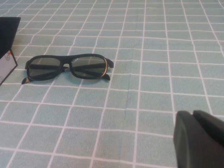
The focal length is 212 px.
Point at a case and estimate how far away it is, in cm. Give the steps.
Location: (6, 41)
Edges: (10, 17), (10, 74)
Apparent span = 74 - 17 = 57 px
True span: about 10.3 cm
Distance from the camera = focal length * true span / apparent span = 212 * 10.3 / 57 = 38.3 cm
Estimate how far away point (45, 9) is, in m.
0.606
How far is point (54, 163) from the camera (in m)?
0.254
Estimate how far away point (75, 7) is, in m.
0.609
